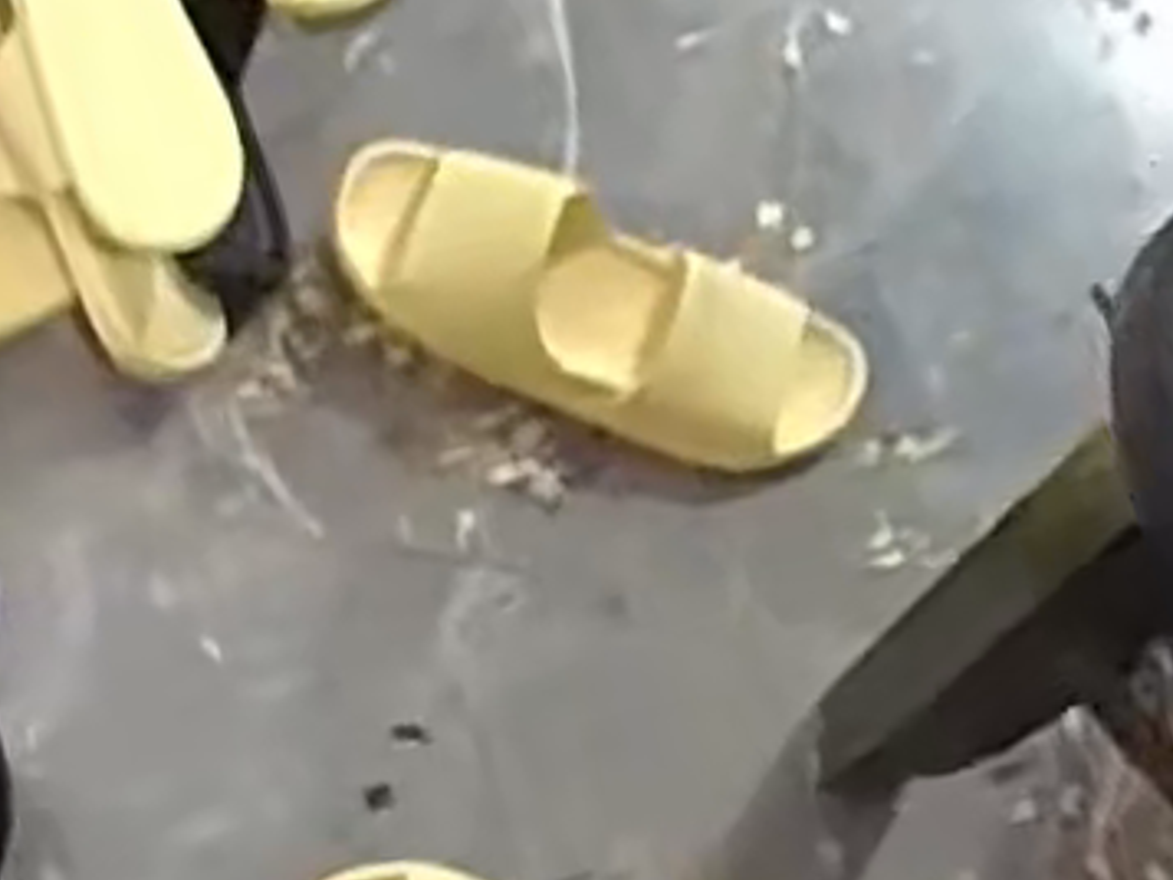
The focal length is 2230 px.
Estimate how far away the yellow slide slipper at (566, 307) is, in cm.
122.2
